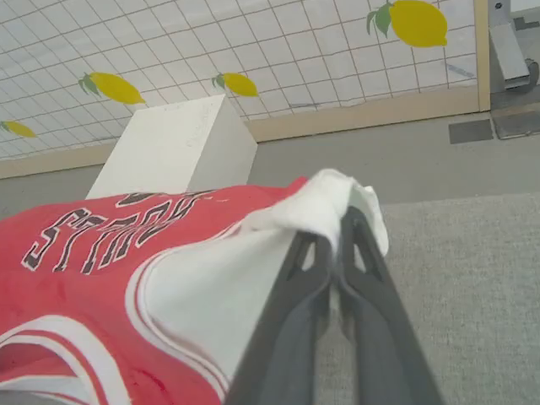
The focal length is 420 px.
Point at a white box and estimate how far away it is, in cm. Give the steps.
Location: (186, 147)
Edges: (110, 155), (252, 137)
Size in the image = sqrt((252 - 110)^2 + (155 - 137)^2) = 143 px
Real size ≈ 27.0 cm
Distance from the camera = focal length * real size / size in the image = 420 * 27.0 / 143 = 79.3 cm
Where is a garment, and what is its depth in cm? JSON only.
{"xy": [88, 307], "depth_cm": 21.8}
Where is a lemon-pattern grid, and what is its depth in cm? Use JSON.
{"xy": [43, 3], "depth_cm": 67.9}
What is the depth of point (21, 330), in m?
0.225
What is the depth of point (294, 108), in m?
0.797
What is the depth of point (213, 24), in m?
0.674
